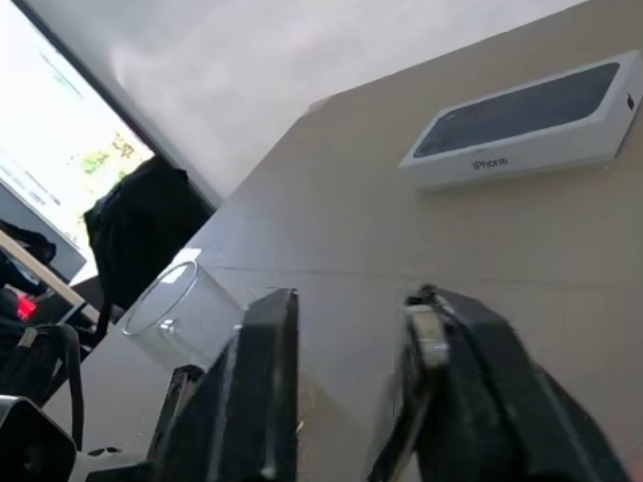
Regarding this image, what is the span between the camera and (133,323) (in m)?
0.349

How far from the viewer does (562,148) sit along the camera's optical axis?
37.5 cm

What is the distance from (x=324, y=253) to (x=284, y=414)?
1.494 ft

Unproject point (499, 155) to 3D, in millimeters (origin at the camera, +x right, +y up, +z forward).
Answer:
(136, 65, 409)

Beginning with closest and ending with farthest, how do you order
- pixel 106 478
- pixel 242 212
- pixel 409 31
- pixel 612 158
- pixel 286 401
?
pixel 286 401 < pixel 106 478 < pixel 612 158 < pixel 242 212 < pixel 409 31

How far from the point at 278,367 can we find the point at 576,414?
38 mm

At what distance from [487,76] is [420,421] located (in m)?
0.569

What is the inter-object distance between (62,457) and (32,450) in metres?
0.015

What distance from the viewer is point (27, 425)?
15.9 centimetres

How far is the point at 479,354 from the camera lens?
7.2 centimetres

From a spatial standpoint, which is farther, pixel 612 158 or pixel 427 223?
pixel 427 223

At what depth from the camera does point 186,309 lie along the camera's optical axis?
0.324m

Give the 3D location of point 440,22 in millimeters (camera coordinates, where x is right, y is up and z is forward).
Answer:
(197, 363, 889)

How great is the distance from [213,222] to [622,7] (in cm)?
57.0

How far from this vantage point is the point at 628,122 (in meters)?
0.369

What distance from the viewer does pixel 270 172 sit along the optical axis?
79.9cm

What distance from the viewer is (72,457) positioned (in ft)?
0.580

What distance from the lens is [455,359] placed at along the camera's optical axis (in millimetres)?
73

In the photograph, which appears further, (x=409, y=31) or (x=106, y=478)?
(x=409, y=31)

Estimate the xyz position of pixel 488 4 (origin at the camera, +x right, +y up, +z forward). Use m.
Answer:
(0.257, 0.364, 0.827)

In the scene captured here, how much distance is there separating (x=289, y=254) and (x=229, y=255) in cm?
14.0

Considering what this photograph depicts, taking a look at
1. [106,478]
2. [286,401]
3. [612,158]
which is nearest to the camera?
[286,401]

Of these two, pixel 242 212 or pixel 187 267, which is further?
pixel 242 212
